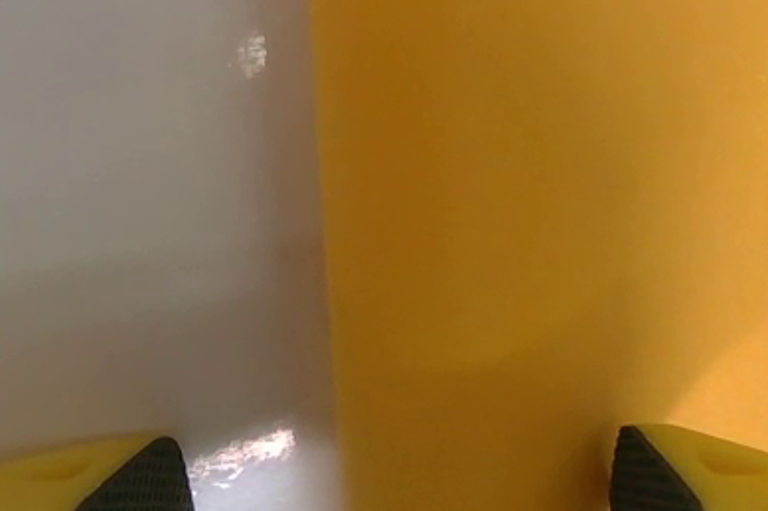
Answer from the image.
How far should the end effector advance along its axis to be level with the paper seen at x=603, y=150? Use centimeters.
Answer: around 1.5 centimeters
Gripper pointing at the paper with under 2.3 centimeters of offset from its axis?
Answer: no
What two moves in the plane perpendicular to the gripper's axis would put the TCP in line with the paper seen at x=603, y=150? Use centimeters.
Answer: 2.5 centimeters right; 3.4 centimeters up
